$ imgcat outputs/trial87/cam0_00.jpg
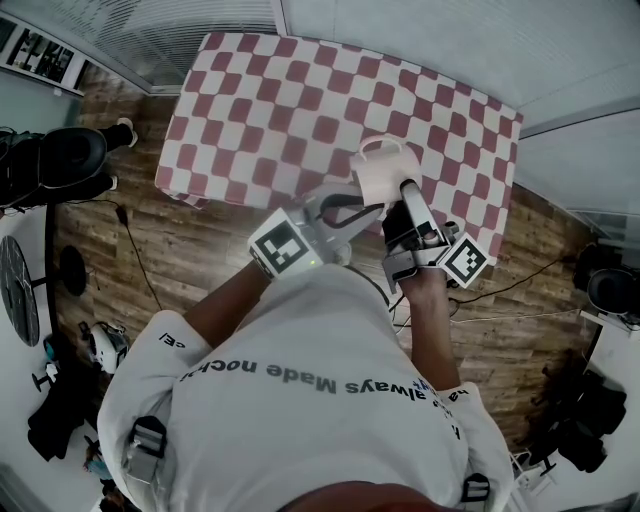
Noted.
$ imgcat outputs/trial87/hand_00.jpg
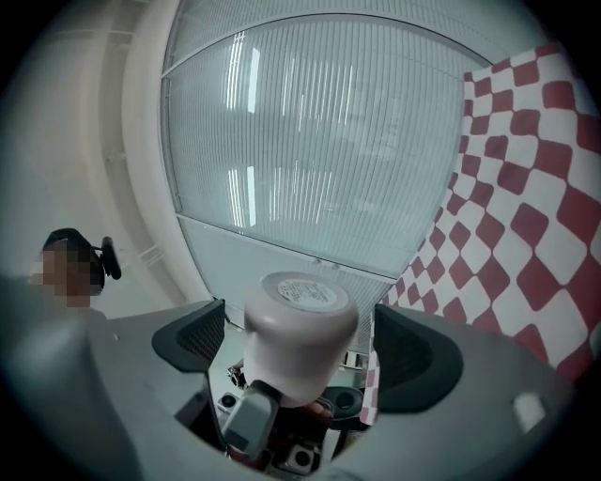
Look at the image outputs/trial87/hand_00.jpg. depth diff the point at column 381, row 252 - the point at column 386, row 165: 16.9 cm.
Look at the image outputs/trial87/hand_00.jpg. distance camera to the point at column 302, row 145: 48.7 cm.
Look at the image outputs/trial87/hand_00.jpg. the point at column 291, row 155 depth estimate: 52.0 cm.
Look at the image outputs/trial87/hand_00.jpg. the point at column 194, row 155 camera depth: 65.9 cm.
